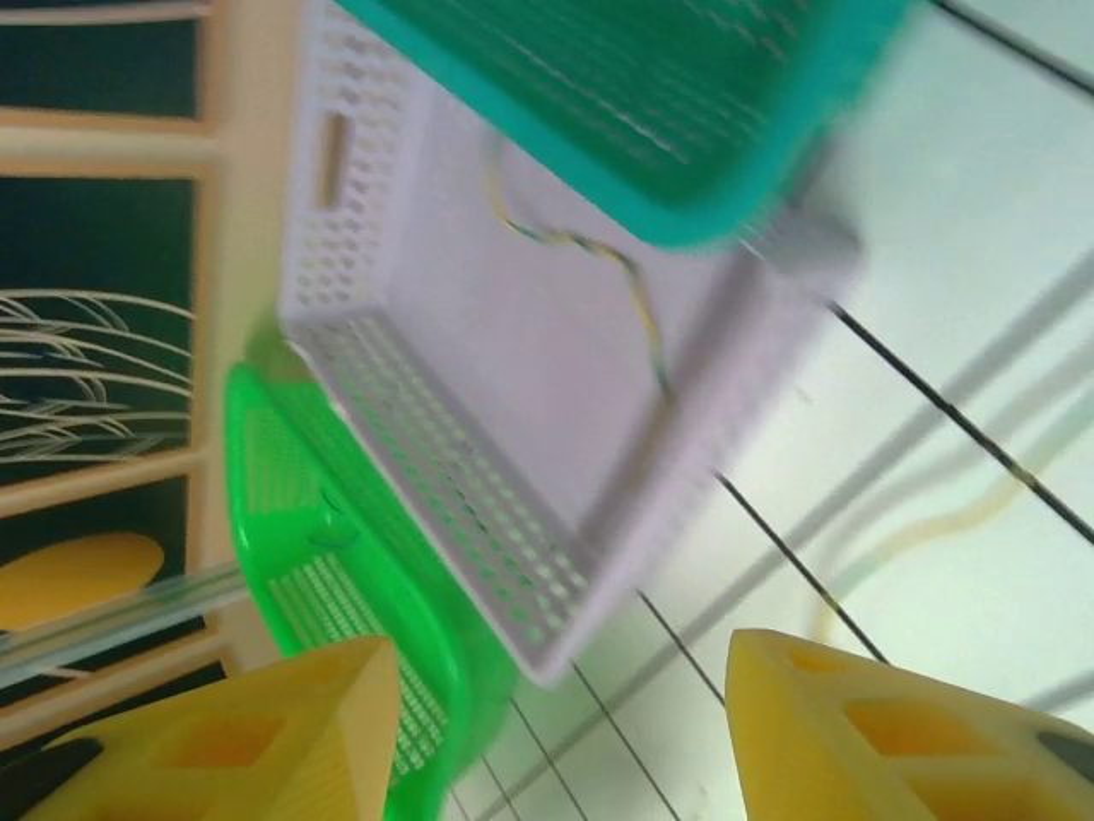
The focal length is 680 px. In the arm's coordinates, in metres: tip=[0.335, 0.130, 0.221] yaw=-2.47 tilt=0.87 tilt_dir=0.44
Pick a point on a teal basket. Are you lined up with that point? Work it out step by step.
Teal basket: at (674, 110)
Where the gripper would land if lowered vertically: (1035, 391)
Error right in the picture ≈ -0.115 m
Error up in the picture ≈ 0.098 m
Picture right, in the arm's axes = (cos(yaw), sin(yaw)) = (cos(-2.47), sin(-2.47)) = (-0.783, -0.622)
Picture up, in the arm's axes = (-sin(yaw), cos(yaw)) = (0.622, -0.783)
Move = error right · picture right + error up · picture up = -0.115 · (-0.783, -0.622) + 0.098 · (0.622, -0.783) = (0.151, -0.005) m
New position = tip + move = (0.335, 0.130) + (0.151, -0.005) = (0.486, 0.125) m
Distance to move = √(0.151² + (-0.005)²) = 0.151 m
Lined up (within 0.02 m)? 0.151 ≥ 0.02, so no
